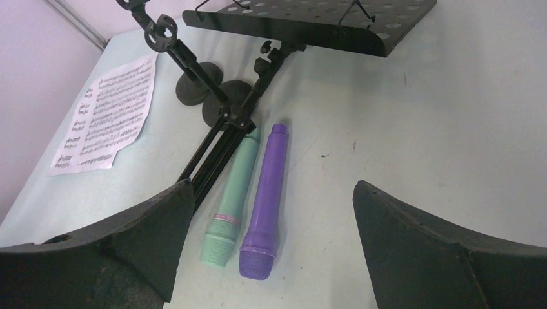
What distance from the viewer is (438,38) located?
0.449m

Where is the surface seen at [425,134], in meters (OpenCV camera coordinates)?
(0.207, -0.028, 0.384)

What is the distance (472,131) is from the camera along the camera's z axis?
14.31 inches

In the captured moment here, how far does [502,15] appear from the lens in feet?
1.402

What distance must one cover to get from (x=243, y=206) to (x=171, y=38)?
0.258 metres

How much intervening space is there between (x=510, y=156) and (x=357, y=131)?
18.8 cm

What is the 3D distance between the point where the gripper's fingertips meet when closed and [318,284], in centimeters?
24.9

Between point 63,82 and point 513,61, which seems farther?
point 63,82

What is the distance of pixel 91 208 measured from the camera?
1.810 feet

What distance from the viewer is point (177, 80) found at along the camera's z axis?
65.0 cm

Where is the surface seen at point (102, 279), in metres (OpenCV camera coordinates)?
(-0.044, 0.032, 0.071)

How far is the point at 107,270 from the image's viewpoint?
73 millimetres

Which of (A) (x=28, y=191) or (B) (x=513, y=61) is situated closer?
(B) (x=513, y=61)

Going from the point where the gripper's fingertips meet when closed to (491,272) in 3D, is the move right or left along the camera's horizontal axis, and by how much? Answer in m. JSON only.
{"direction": "right", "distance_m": 0.045}

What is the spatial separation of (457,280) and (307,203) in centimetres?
33.5

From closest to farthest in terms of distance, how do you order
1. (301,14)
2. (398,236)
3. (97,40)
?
(398,236), (301,14), (97,40)

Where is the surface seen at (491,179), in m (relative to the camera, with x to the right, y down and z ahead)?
(0.259, 0.030, 0.330)

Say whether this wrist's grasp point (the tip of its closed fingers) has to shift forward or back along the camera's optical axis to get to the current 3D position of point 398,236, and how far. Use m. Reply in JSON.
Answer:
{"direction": "back", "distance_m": 0.053}

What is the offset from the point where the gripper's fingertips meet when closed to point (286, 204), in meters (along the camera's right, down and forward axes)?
(0.017, 0.056, 0.260)

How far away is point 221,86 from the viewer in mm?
558

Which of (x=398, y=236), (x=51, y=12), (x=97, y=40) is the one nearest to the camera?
(x=398, y=236)

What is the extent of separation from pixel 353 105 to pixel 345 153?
8.7 centimetres

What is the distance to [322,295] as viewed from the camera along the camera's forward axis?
338mm

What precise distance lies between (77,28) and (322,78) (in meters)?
0.833

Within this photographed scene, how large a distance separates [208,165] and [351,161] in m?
0.221

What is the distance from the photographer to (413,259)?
0.283 feet

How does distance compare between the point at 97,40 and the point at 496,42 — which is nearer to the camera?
the point at 496,42
